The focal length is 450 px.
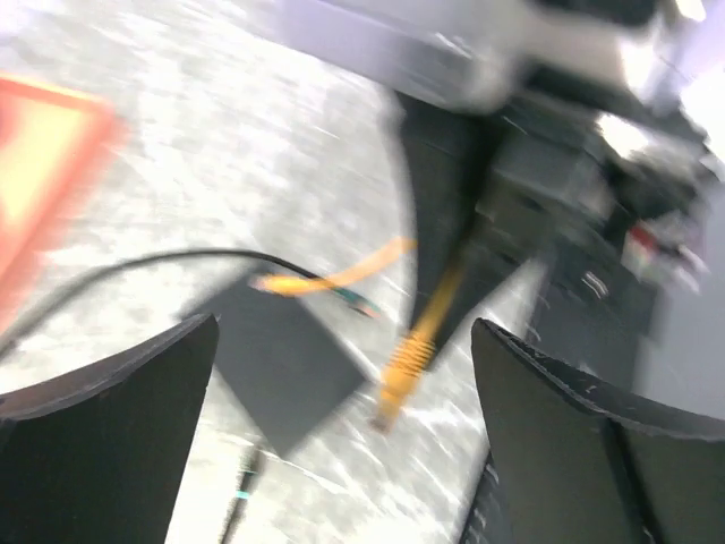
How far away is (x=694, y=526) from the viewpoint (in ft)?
0.177

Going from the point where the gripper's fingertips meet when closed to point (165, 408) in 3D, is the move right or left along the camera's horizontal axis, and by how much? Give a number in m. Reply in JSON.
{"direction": "left", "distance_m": 0.043}

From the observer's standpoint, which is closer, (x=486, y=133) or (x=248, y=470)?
(x=486, y=133)

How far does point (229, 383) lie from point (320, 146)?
28.3 centimetres

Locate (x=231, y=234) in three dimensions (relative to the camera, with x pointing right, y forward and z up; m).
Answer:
(-0.135, 0.463, 0.043)

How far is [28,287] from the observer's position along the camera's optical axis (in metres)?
0.425

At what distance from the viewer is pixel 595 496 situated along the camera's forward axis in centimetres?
7.0

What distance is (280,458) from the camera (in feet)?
1.262

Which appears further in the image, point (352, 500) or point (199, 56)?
point (199, 56)

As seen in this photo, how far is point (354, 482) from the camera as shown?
38.2 cm

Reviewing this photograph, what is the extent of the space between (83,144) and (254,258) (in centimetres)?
21.7

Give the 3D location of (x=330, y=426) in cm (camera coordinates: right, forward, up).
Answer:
(-2.8, 39.9, -13.7)

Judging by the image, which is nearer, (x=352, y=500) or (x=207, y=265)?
(x=352, y=500)

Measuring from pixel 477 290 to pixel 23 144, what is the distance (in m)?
0.531

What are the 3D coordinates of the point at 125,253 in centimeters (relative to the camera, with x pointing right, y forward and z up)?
(-23.8, 44.6, 2.2)

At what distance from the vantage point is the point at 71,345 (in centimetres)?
40.8

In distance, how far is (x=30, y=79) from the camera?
1.701ft

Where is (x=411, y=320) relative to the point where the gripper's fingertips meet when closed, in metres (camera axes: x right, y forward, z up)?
(0.026, 0.029, 0.000)

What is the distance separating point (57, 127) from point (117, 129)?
5.9cm

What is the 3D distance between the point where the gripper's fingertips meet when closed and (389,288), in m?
0.305

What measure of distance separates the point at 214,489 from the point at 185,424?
29.4cm

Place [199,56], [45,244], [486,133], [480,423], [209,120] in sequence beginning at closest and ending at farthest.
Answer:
[486,133] → [480,423] → [45,244] → [209,120] → [199,56]

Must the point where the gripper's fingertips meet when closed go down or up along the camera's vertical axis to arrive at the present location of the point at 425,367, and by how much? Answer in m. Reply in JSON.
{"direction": "down", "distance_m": 0.021}

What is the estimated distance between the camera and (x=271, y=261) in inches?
17.81

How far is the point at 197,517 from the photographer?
0.363 m

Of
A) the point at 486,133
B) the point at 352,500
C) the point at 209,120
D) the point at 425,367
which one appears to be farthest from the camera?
the point at 209,120

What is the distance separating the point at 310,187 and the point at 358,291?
132 millimetres
